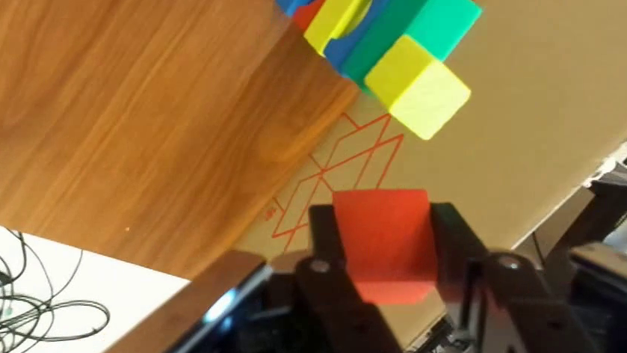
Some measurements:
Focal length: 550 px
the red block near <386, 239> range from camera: 16.0 cm
